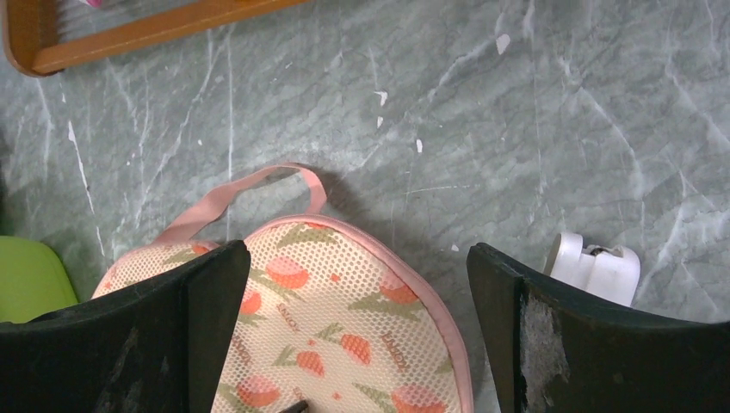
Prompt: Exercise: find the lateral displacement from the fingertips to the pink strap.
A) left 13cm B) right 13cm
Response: A)

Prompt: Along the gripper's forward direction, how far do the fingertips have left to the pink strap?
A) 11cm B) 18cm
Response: A)

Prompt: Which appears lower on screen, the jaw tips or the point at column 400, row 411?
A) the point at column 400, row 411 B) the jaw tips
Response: A)

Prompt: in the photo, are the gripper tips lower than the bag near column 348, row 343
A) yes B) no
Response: B)

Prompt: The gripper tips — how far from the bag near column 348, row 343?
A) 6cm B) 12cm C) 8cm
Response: C)

